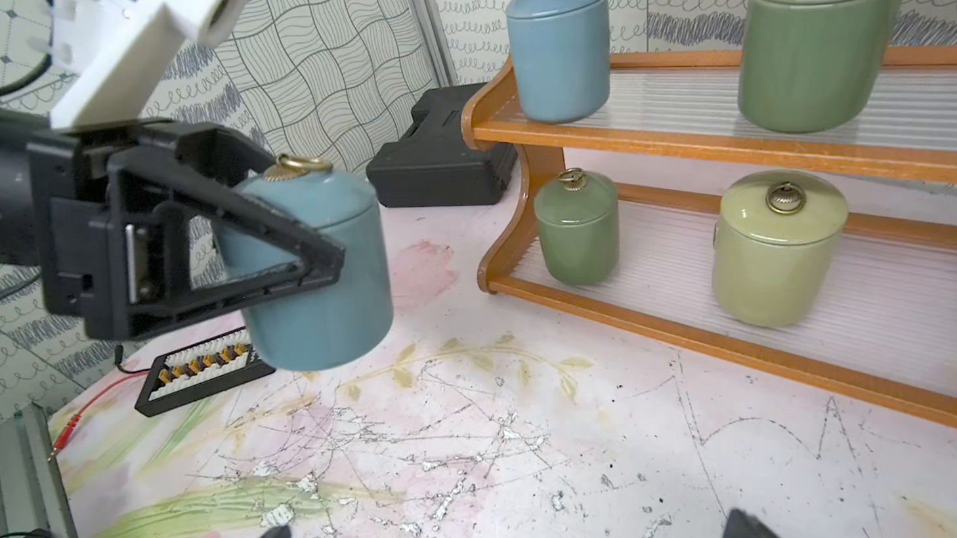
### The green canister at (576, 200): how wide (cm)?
6.8 cm

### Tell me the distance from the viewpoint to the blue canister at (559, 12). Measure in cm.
29.8 cm

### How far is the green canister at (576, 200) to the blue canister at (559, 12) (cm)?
13.3 cm

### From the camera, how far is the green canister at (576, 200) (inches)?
14.9 in

